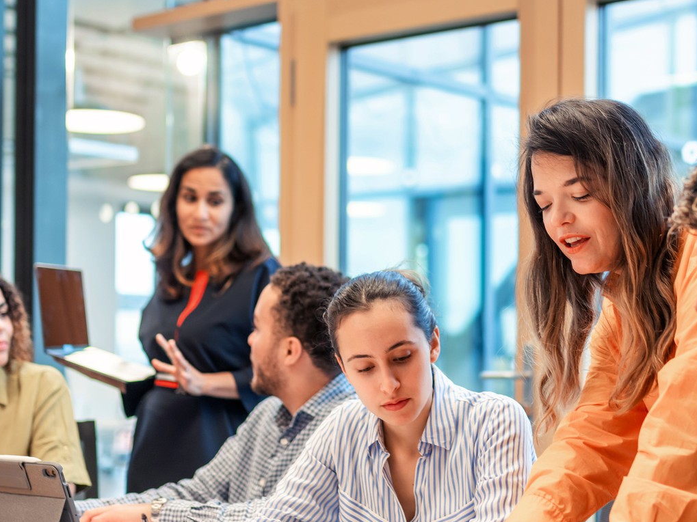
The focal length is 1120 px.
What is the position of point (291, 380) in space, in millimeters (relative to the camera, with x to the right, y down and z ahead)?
(-119, 252, 2357)

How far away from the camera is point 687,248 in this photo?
1496mm

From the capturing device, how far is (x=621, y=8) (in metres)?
3.35

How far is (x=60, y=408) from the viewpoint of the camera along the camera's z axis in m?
2.71

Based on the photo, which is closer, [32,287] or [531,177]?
[531,177]

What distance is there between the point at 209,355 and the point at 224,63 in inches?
74.3

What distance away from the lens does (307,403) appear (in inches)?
91.2

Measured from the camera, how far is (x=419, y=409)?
1.90 m

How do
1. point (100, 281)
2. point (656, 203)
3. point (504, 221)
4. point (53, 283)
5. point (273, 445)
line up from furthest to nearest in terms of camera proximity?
1. point (100, 281)
2. point (504, 221)
3. point (53, 283)
4. point (273, 445)
5. point (656, 203)

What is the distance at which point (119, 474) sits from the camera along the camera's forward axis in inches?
243

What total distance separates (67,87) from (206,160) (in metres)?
1.33

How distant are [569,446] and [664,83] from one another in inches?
90.5

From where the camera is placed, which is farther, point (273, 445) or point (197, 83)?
point (197, 83)

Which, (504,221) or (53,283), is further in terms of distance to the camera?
(504,221)

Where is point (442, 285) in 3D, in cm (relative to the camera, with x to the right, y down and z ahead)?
(34, 9, 396)

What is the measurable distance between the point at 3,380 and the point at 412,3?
1876mm

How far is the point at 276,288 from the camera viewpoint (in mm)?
2407

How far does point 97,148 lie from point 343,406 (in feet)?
12.2

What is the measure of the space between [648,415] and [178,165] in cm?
207

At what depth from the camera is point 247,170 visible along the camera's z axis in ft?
15.0

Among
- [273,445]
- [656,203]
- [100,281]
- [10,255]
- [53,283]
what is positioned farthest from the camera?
[100,281]

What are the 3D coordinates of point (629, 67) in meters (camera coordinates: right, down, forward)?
(0.87, -0.60, 3.42)

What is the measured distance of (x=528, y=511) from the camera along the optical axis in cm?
153
